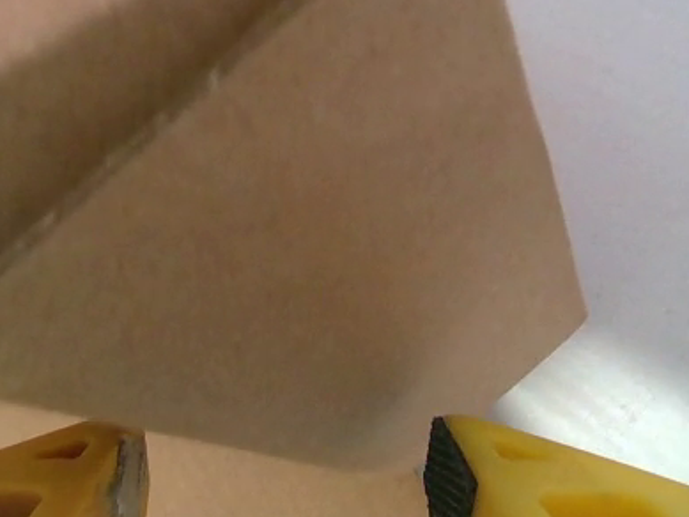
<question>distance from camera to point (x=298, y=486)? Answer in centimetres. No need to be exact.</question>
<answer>~17cm</answer>
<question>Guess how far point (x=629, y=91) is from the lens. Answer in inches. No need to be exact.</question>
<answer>~5in</answer>
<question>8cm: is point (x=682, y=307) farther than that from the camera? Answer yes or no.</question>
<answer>Yes</answer>
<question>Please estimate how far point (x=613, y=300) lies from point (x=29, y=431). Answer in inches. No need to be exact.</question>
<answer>~7in</answer>
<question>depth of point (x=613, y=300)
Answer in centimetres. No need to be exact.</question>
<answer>~14cm</answer>
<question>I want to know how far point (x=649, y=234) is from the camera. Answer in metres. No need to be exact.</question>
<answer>~0.14m</answer>
